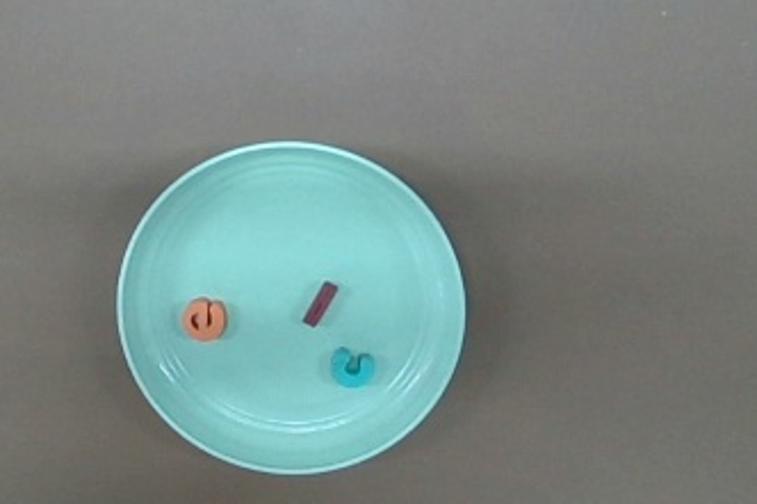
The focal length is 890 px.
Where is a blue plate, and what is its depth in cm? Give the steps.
Location: (270, 222)
Edges: (119, 309), (464, 309)
Size in the image = 464 − 119 = 345 px
Real size ≈ 19.6 cm
Distance from the camera = focal length × real size / size in the image = 890 × 19.6 / 345 = 50.6 cm
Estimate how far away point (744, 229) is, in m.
0.506
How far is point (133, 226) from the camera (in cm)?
52.0
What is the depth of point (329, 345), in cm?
52.6
